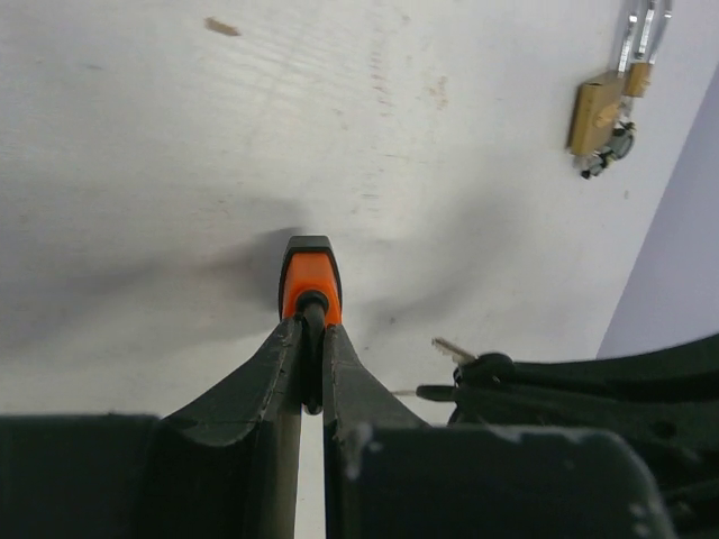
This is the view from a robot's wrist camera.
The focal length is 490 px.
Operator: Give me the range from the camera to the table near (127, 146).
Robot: About 14.3 cm.
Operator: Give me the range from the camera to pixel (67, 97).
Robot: About 12.7 cm.
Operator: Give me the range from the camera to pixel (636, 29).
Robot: About 40.4 cm.
